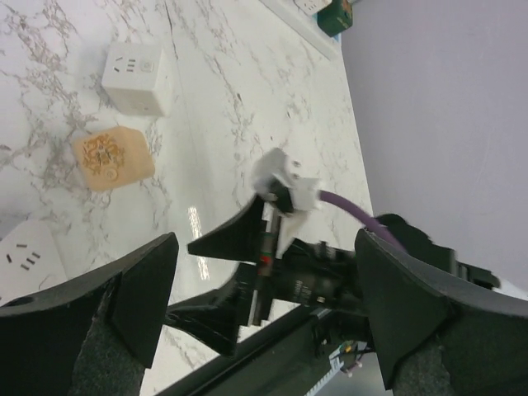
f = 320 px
- Compute the lateral displacement of the cube adapter seen at (136, 78) from the center of the fingertips. Measure in inches. Digits only. Use signs: + is right.
= -5.5
- Tell me how much farther the gripper must advance to line up with the cube adapter seen at (136, 78). Measure in inches. Digits only.
= 9.4
